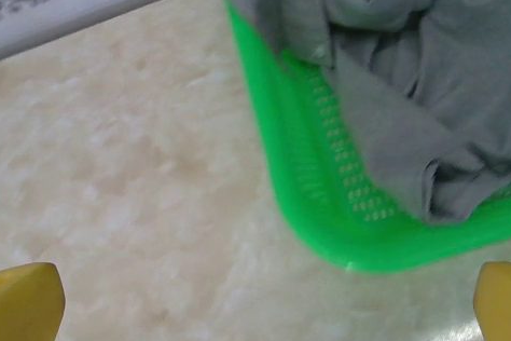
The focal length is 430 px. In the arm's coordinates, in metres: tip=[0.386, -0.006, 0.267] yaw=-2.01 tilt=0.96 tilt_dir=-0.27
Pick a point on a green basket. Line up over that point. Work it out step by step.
Green basket: at (325, 220)
Where the gripper would land: (347, 328)
Error right in the image ≈ -0.003 m
Error up in the image ≈ 0.057 m
Image right, in the arm's axes = (cos(yaw), sin(yaw)) = (cos(-2.01), sin(-2.01)) = (-0.425, -0.905)
Image up, in the arm's axes = (-sin(yaw), cos(yaw)) = (0.905, -0.425)
Move = error right × image right + error up × image up = -0.003 × (-0.425, -0.905) + 0.057 × (0.905, -0.425) = (0.053, -0.022) m
New position = tip + move = (0.386, -0.006) + (0.053, -0.022) = (0.439, -0.028) m
Length of the move = √(0.053² + (-0.022)²) = 0.057 m
Lined up before the move (within 0.02 m)? 0.057 ≥ 0.02, so no
